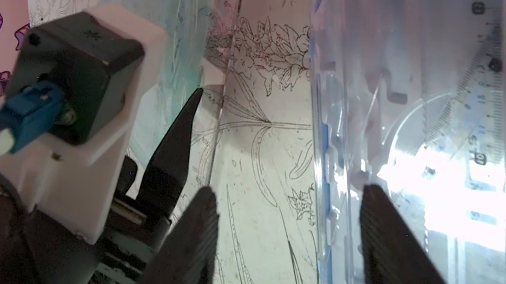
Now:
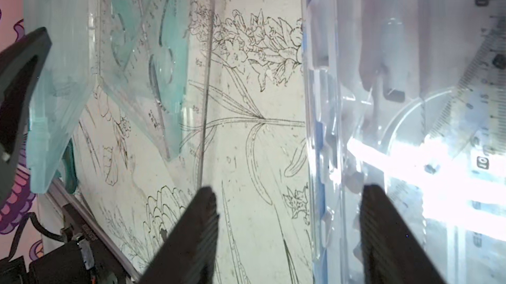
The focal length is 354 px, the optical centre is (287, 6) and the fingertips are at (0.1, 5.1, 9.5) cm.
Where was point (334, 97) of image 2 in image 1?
[340, 100]
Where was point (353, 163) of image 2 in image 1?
[357, 163]
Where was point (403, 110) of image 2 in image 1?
[406, 112]
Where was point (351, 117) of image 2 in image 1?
[356, 119]
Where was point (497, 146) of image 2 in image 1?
[493, 143]
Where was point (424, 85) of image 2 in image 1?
[425, 88]
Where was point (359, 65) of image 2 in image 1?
[364, 70]
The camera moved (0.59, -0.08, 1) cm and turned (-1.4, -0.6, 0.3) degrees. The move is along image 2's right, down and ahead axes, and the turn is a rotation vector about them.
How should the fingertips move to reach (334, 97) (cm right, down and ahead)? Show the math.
Same point in image 1: (340, 100)
Lens distortion: small
With the camera's turn undone = (340, 100) rotated by (1.4, 0.6, -0.3) degrees = (344, 91)
Parallax in x = 344 − 334 = 10 px
Pixels from centre = 344 − 287 = 57 px
Depth = (focal length × move right − pixels from centre × move ahead) ÷ parallax = (354 × 0.59 − 57 × 1) ÷ 10 = (208.86 − 57) ÷ 10 = 151.86 ÷ 10 = 15.2 cm
Right of the camera ≈ 2.0 cm
Down from the camera ≈ 3.7 cm
Offset = (right, down, depth) − fingertips = (2.0, 3.7, 15.2) − (0.1, 5.1, 9.5) = (1.9, -1.4, 5.7) cm
If I closed now, would that point be between the fingertips? no
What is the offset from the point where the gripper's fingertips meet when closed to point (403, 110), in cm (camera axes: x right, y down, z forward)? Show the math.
Same point in image 1: (406, 112)
Lens distortion: small
With the camera's turn undone = (406, 112) rotated by (1.4, 0.6, -0.3) degrees = (410, 102)
Parallax in y = 102 − 110 = -8 px, too small to triangulate
Depth ≈ 13.8 cm
Right of the camera ≈ 4.5 cm
Down from the camera ≈ 3.8 cm
Offset = (right, down, depth) − fingertips = (4.5, 3.8, 13.8) − (0.1, 5.1, 9.5) = (4.4, -1.3, 4.3) cm
If I closed now, would that point be between the fingertips? no
